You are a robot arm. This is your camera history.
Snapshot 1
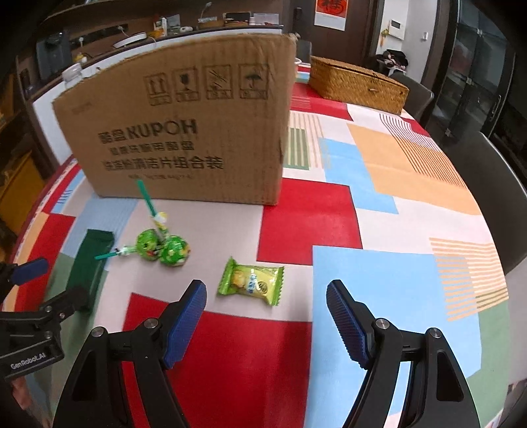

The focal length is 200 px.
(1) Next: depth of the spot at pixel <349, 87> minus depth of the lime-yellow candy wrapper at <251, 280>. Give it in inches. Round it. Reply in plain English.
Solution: The gap is 9 inches.
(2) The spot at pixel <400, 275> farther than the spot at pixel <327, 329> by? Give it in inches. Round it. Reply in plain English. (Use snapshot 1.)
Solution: 1 inch.
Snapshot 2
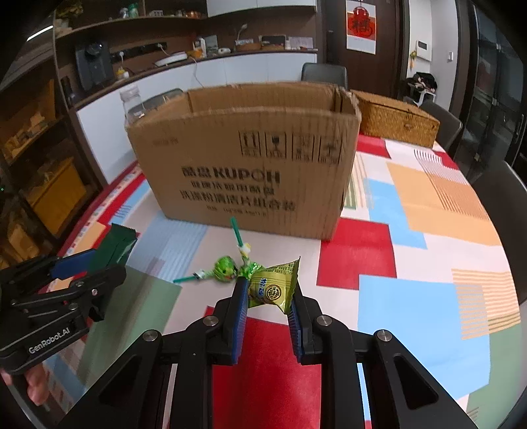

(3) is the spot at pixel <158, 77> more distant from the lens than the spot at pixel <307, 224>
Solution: yes
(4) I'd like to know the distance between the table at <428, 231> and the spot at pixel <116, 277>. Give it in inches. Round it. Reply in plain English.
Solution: Approximately 15 inches.
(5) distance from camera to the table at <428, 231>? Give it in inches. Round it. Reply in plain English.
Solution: The camera is 9 inches from the table at <428, 231>.
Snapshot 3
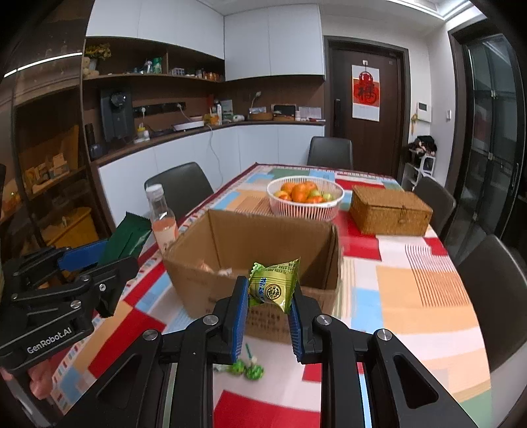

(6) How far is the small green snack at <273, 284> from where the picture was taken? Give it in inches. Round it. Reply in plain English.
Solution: Its depth is about 4 inches.
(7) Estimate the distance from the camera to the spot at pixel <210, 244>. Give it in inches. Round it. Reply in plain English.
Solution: 15 inches or so.
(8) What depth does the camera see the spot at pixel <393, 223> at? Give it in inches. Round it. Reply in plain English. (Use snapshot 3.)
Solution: About 20 inches from the camera.
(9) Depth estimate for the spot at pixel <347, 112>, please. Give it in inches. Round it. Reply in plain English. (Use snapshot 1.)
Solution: Roughly 14 inches.
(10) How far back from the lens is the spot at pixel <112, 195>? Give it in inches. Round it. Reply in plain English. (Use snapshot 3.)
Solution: About 31 inches.
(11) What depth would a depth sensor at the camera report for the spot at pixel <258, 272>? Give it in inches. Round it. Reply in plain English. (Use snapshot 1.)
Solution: 6 inches, roughly.
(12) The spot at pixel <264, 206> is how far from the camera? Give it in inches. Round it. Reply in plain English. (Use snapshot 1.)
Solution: It's 8 inches away.
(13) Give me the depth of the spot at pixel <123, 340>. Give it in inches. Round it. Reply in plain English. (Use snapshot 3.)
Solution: 11 inches.
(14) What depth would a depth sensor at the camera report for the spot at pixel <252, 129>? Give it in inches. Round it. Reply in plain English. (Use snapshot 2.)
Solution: 6 inches or so.
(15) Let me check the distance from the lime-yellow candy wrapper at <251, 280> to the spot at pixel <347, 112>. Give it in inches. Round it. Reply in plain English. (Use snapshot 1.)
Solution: Looks like 16 inches.
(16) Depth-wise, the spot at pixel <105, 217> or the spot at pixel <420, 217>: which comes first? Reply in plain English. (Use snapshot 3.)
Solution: That's the spot at pixel <420, 217>.
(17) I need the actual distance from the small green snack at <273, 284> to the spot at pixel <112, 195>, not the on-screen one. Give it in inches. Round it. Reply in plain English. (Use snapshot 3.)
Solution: 42 inches or so.
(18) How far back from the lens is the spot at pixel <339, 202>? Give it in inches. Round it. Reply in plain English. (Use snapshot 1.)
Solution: 8 inches, roughly.
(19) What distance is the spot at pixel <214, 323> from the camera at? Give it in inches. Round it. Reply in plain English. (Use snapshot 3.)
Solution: 3 inches or so.
